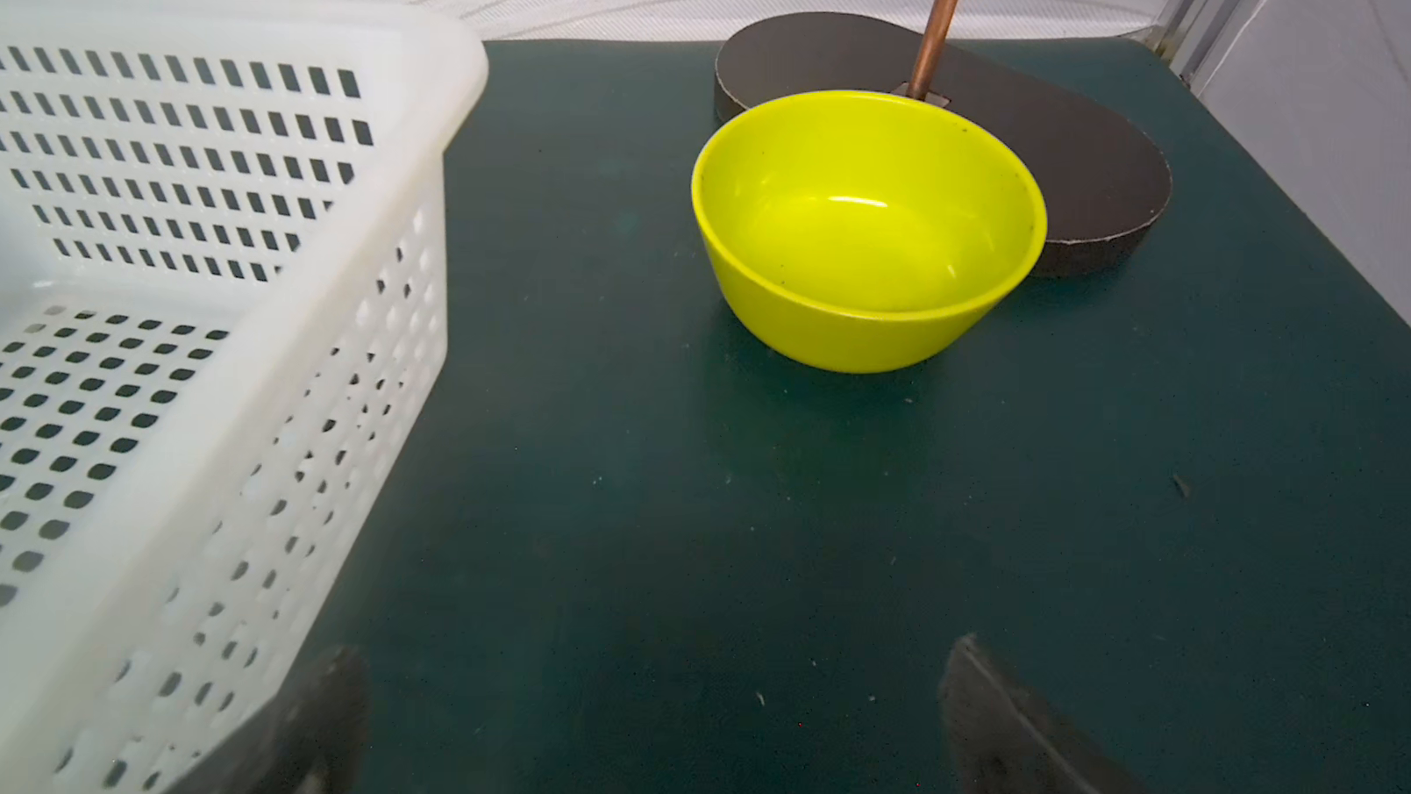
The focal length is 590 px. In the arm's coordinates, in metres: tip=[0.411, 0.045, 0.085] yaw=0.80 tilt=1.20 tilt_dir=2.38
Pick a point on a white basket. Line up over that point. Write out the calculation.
White basket: at (96, 427)
Spot straight below the gripper: (649, 772)
Gap right in the picture ≈ -0.202 m
Gap up in the picture ≈ 0.097 m
Picture right, in the arm's axes = (cos(yaw), sin(yaw)) = (cos(0.80), sin(0.80)) = (0.697, 0.717)
Picture up, in the arm's axes = (-sin(yaw), cos(yaw)) = (-0.717, 0.697)
Move = gap right · picture right + gap up · picture up = -0.202 · (0.697, 0.717) + 0.097 · (-0.717, 0.697) = (-0.210, -0.077) m
Target = tip + move = (0.411, 0.045) + (-0.210, -0.077) = (0.201, -0.032) m
Distance to move = √((-0.210)² + (-0.077)²) = 0.224 m
Lined up before the move (within 0.02 m)? 0.224 ≥ 0.02, so no
